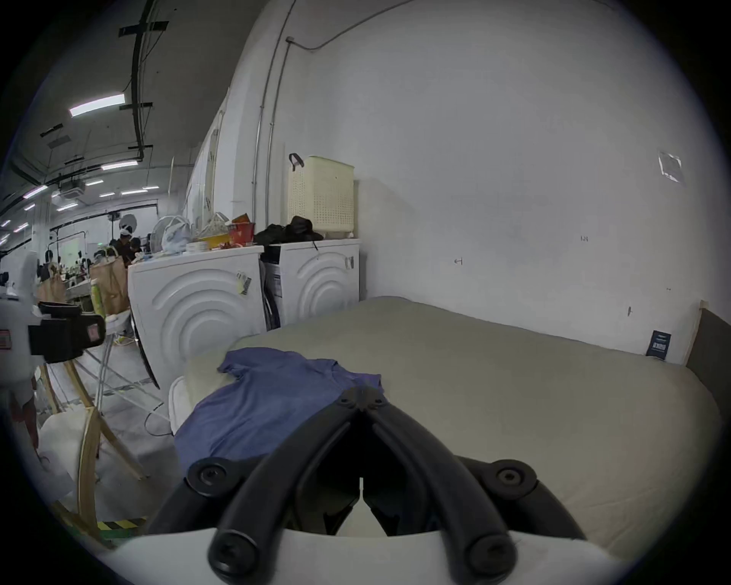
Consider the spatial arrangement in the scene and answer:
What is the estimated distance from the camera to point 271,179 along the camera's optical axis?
1.566 m

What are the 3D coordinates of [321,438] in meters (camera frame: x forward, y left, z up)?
(0.064, 0.016, -0.051)

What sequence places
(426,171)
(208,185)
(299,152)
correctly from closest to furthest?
(426,171)
(299,152)
(208,185)

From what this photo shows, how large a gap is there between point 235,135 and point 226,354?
5.943 ft

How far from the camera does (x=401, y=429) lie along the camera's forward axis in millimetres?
70

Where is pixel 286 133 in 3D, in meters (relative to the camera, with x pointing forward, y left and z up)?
(1.526, 0.715, 1.442)

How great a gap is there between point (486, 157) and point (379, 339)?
101.1cm

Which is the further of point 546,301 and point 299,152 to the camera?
point 299,152

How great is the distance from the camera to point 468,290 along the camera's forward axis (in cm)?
104.6

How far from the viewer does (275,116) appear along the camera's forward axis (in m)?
1.397

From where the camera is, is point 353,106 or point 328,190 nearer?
point 328,190

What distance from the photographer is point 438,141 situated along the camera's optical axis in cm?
96.7

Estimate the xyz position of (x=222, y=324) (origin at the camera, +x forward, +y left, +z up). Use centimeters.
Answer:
(73.6, 57.0, -12.6)

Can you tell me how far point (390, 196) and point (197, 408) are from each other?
135.1 cm

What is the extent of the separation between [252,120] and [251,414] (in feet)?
6.762

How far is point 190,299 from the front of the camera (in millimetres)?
620

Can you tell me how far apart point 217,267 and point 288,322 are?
1.398 feet

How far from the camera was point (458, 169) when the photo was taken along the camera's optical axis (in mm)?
944

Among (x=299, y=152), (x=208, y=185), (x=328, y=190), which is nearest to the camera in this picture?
(x=328, y=190)

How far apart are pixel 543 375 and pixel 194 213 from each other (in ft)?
12.701

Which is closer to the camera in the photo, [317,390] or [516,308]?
[317,390]

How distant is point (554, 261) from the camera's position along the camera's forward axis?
731 mm

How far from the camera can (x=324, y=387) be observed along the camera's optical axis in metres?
0.498
